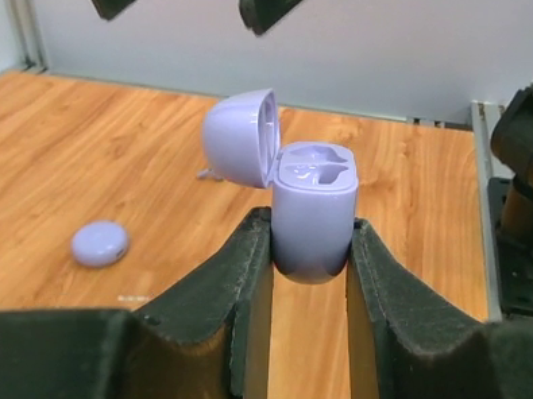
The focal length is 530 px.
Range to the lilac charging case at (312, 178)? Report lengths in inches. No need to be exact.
Looks like 5 in.
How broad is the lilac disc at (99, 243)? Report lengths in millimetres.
48 mm
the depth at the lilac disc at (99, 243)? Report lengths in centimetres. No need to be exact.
47 cm or so.
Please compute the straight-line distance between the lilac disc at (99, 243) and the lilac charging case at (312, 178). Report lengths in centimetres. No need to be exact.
40 cm or so.
